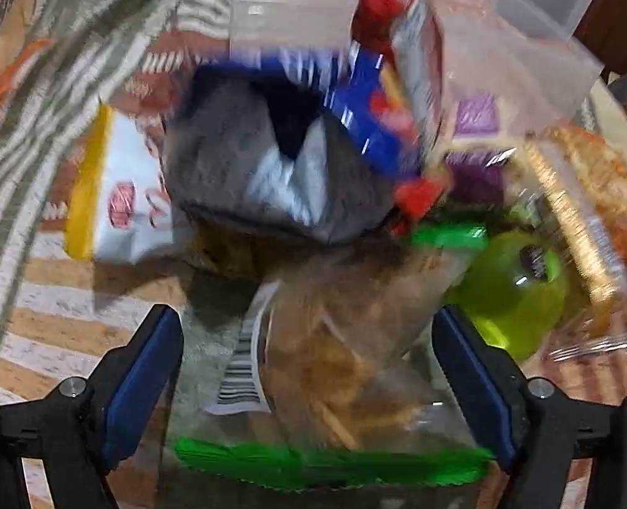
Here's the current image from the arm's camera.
- camera depth of point (615, 143) (centimeters): 29.8
- the green seal at (326, 468) range from camera (centimeters): 7.8
